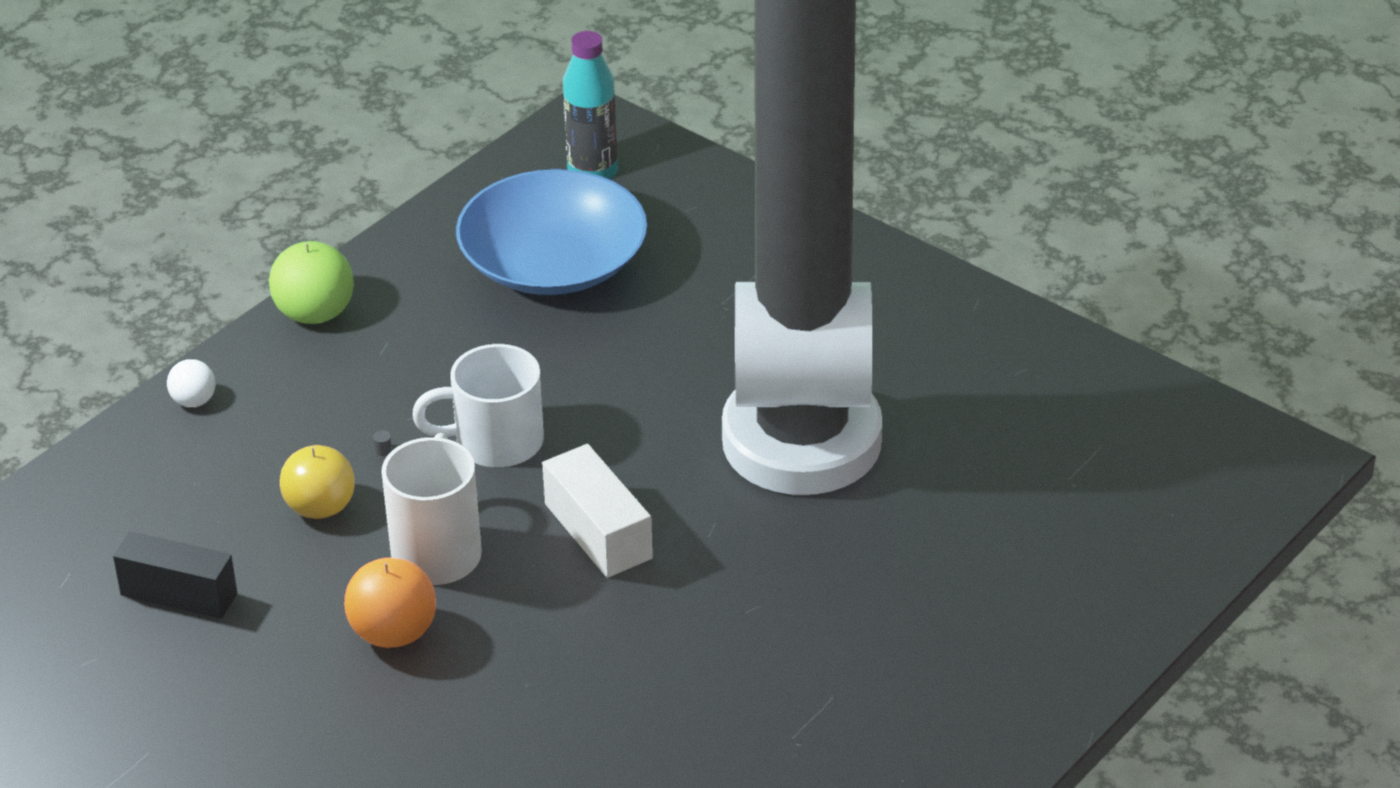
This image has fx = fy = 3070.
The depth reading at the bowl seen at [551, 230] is 9.8 feet.
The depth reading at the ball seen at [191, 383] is 9.1 feet.
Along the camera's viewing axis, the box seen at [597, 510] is 8.5 feet out.
